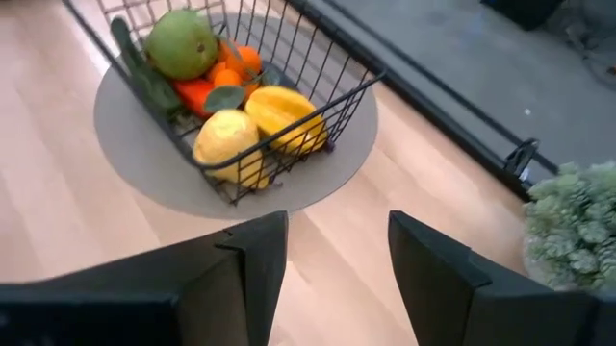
the pear located at column 181, row 43 depth (from camera) = 34.8cm
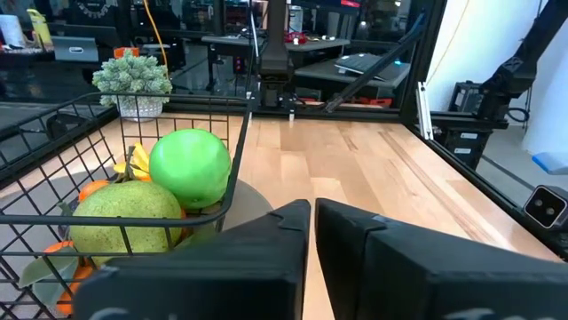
the green apple located at column 189, row 169 depth (from camera) = 27.5cm
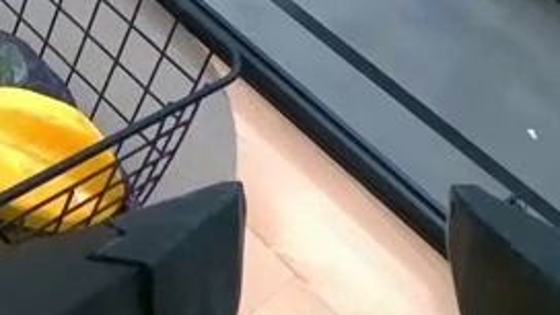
point column 68, row 66 depth (from camera) = 44.2cm
